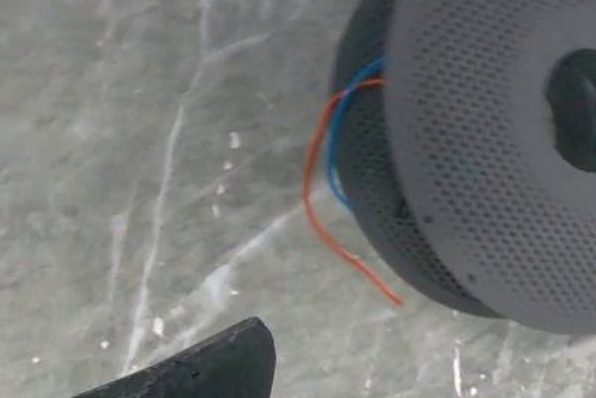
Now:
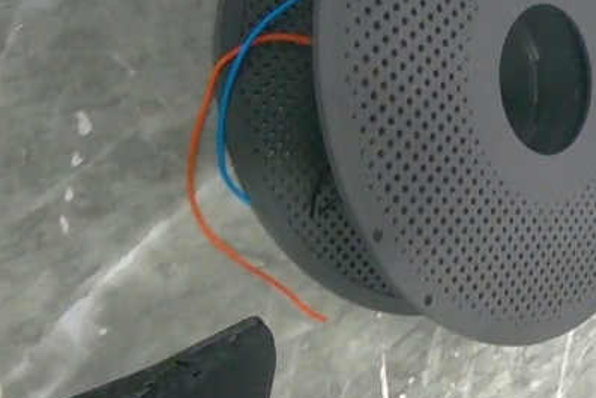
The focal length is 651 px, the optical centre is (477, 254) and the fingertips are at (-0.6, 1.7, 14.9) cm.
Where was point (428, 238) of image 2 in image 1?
[472, 227]
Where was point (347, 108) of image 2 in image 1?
[405, 120]
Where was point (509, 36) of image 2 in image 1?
[558, 75]
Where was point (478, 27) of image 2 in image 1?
[522, 65]
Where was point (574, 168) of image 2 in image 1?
out of view
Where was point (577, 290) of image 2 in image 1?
out of view
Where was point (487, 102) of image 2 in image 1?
[531, 124]
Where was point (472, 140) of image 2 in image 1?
[514, 153]
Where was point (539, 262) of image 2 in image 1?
[581, 262]
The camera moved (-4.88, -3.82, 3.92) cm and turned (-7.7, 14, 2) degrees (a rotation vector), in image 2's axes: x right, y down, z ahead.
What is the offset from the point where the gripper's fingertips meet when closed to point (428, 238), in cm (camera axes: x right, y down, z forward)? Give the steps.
Match in image 1: (472, 227)
Lens distortion: small
With the camera's turn undone = (472, 227) rotated by (7.7, -14, -2) degrees = (305, 139)
Shift in x = 305 - 428 = -123 px
Pixels from centre = 305 - 477 = -172 px
Depth = (focal length * move right - pixels from centre * move ahead) / shift = (651 * (-4.88) - (-172) * 3.92) / (-123) = (-3176.88 - (-674.24)) / (-123) = -2502.64 / (-123) = 20.3 cm
Right of the camera = (x - centre x) * depth / focal length = (428 - 477) * 20.3 / 651 = -1.5 cm
Down from the camera = (y - centre y) * depth / focal length = (238 - 254) * 20.3 / 651 = -0.5 cm
From the fingertips = (right, down, depth) - fingertips = (-1.5, -0.5, 20.3) - (-0.6, 1.7, 14.9) = (-0.9, -2.2, 5.4) cm
Would closing now pinch that exact spot? no
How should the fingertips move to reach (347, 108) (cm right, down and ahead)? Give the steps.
Match in image 1: (405, 120)
Lens distortion: small
With the camera's turn undone = (405, 120) rotated by (7.7, -14, -2) degrees = (223, 19)
Shift in x = 223 - 347 = -124 px
Pixels from centre = 223 - 477 = -254 px
Depth = (focal length * move right - pixels from centre * move ahead) / shift = (651 * (-4.88) - (-254) * 3.92) / (-124) = (-3176.88 - (-995.68)) / (-124) = -2181.2 / (-124) = 17.6 cm
Right of the camera = (x - centre x) * depth / focal length = (347 - 477) * 17.6 / 651 = -3.5 cm
Down from the camera = (y - centre y) * depth / focal length = (108 - 254) * 17.6 / 651 = -3.9 cm
From the fingertips = (right, down, depth) - fingertips = (-3.5, -3.9, 17.6) - (-0.6, 1.7, 14.9) = (-2.9, -5.6, 2.7) cm
Would closing now pinch that exact spot? no
